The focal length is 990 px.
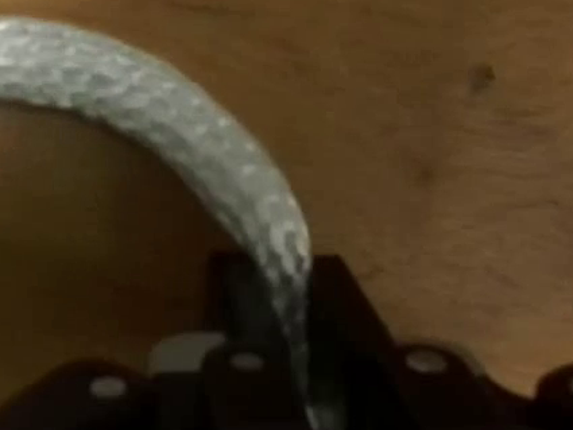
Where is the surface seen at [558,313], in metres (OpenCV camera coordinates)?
(0.050, 0.018, 0.200)

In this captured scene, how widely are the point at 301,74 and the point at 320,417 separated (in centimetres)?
5.9

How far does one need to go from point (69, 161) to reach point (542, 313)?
0.095 metres

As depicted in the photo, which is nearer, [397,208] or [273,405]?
[273,405]

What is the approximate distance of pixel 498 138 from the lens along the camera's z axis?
19.2 centimetres

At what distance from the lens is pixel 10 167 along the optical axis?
0.160 meters

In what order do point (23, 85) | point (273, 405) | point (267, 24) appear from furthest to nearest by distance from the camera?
point (267, 24), point (23, 85), point (273, 405)

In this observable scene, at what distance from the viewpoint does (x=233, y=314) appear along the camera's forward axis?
147mm

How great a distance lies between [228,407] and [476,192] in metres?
0.089

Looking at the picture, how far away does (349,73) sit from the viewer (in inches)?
7.11

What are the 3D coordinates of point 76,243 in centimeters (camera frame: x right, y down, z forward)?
(-3.6, 0.5, 16.5)

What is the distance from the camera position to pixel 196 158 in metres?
0.163

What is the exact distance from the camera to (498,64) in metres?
0.191

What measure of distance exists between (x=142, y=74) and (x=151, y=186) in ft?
0.067

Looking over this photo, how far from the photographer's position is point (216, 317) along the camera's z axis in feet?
0.505

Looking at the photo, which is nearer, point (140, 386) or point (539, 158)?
point (140, 386)

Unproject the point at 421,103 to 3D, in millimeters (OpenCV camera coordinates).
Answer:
(24, -20, 186)

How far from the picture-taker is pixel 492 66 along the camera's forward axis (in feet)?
0.626

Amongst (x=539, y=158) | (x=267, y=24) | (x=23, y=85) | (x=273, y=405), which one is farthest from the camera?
(x=539, y=158)

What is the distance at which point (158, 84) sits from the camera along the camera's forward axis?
0.526ft
